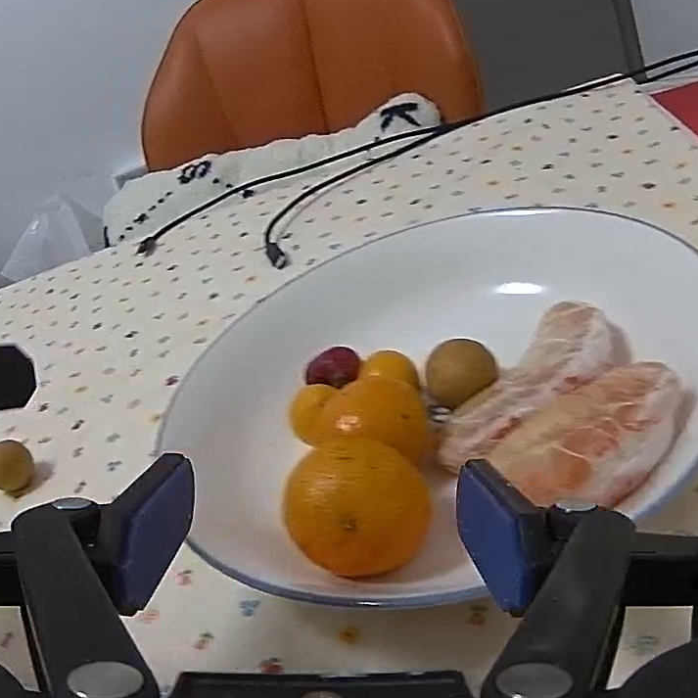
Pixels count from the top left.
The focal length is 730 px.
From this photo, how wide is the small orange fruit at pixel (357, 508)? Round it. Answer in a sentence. The width of the small orange fruit at pixel (357, 508) is 4 cm.
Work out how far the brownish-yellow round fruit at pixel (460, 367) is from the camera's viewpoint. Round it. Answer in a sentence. Along the camera's viewing axis, the brownish-yellow round fruit at pixel (460, 367) is 26 cm out.
